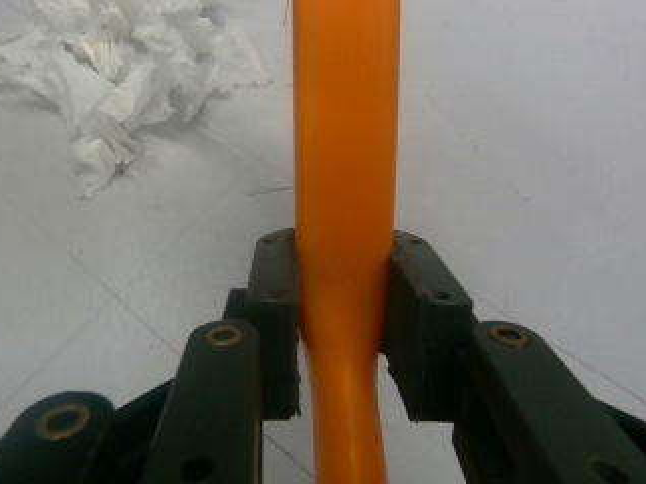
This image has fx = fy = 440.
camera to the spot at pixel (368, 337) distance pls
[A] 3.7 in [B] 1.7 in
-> [A] 3.7 in
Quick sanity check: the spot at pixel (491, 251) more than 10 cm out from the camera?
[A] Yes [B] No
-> [A] Yes
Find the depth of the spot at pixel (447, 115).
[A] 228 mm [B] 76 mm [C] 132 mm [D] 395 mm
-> [A] 228 mm
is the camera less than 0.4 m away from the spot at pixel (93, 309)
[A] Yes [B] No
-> [A] Yes
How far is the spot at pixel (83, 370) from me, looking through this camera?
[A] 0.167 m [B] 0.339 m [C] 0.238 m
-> [A] 0.167 m
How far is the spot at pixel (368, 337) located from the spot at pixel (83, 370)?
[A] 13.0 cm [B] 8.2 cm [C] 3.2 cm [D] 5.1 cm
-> [A] 13.0 cm
